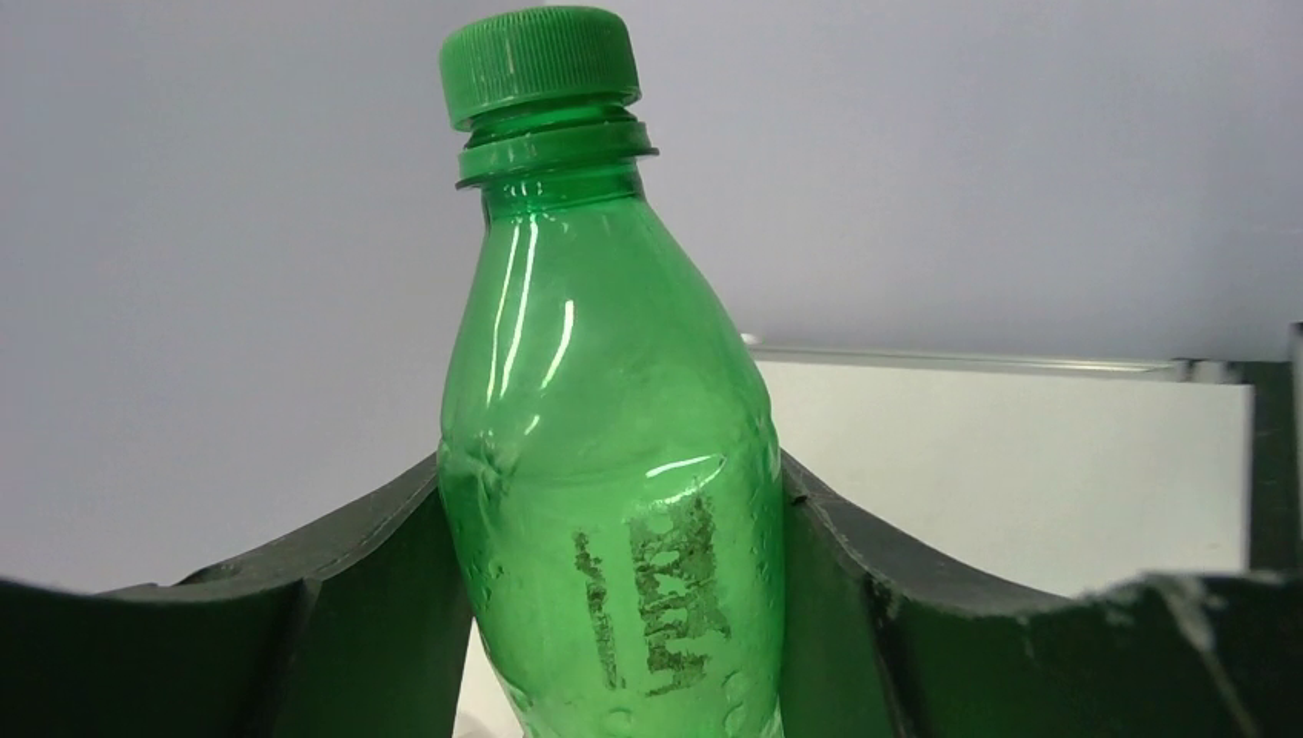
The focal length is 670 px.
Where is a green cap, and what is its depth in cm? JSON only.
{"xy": [549, 53], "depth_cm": 8.8}
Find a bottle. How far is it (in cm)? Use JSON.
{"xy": [609, 446], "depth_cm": 9.0}
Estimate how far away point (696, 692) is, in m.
0.098
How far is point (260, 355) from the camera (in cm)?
60.9
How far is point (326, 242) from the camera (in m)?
0.647
